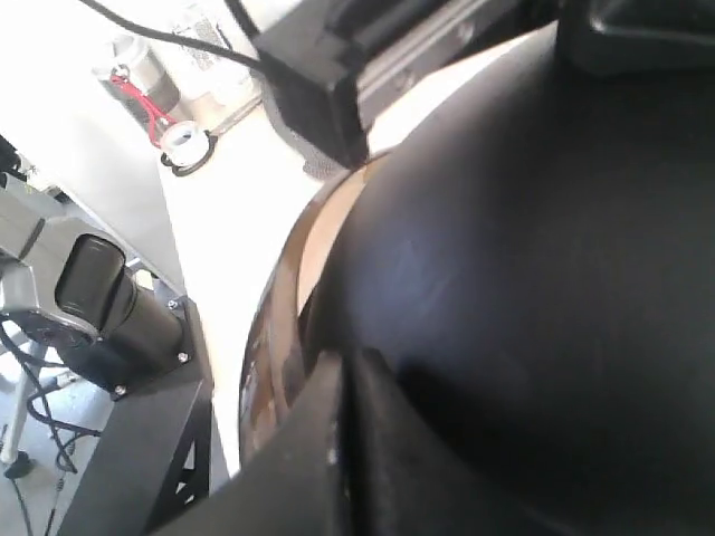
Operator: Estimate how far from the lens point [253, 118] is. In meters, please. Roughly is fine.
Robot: 0.77 meters.
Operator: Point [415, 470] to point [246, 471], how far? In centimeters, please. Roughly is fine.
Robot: 2 centimeters.
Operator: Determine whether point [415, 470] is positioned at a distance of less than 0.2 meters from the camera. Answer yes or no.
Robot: Yes.
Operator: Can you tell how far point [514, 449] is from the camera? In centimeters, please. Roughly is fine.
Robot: 10 centimeters.
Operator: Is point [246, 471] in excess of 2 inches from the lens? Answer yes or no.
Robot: Yes.
